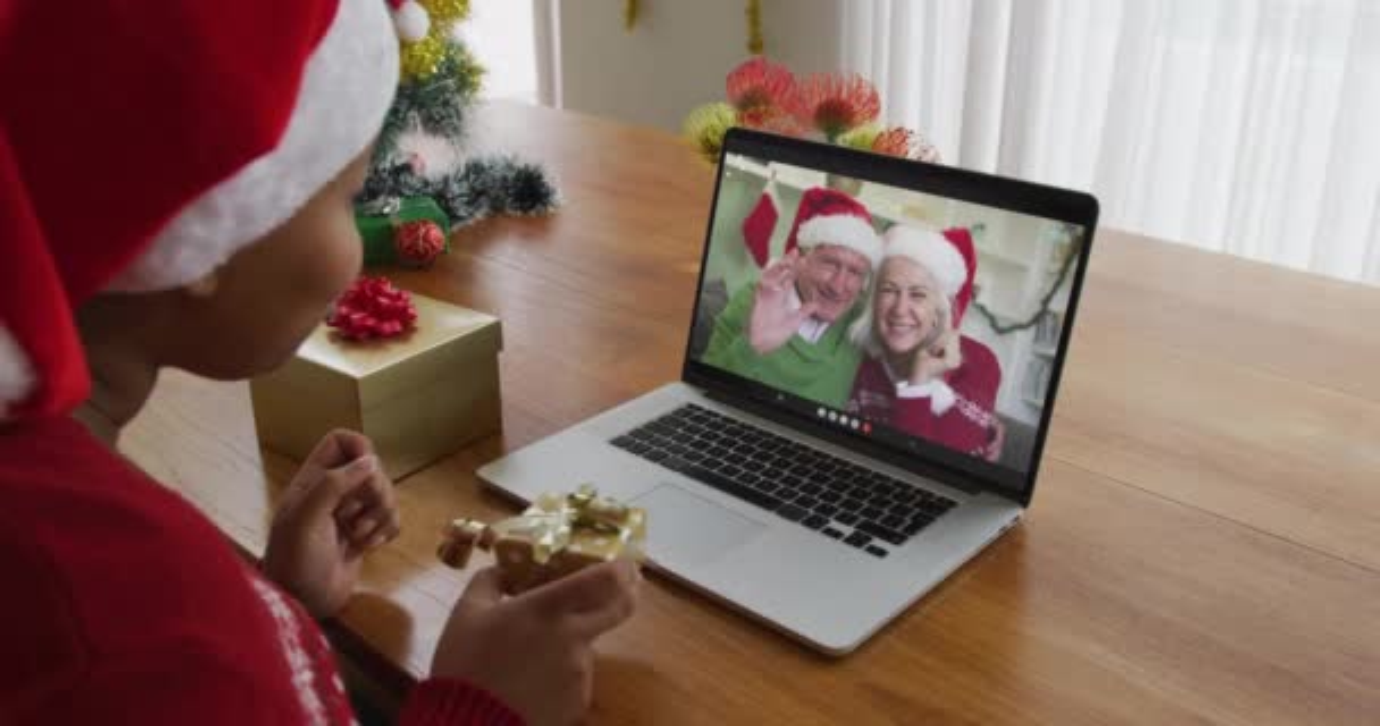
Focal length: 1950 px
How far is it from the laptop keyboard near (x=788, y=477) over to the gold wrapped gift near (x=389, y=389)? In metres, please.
0.32 m.
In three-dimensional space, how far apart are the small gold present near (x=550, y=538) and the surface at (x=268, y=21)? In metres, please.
0.42 m.
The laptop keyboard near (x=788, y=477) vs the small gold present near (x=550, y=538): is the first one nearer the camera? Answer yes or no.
No.
